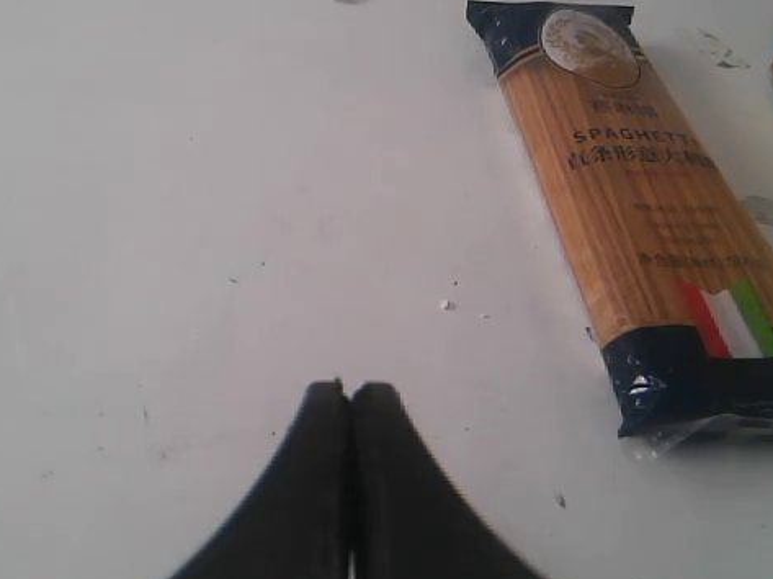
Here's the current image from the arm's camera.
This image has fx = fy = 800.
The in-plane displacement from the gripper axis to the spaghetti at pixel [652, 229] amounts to 13.4 centimeters to the right and 5.3 centimeters down.
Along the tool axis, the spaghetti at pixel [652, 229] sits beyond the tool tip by 22.8 centimeters.
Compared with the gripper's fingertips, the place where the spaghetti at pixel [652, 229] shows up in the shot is higher.
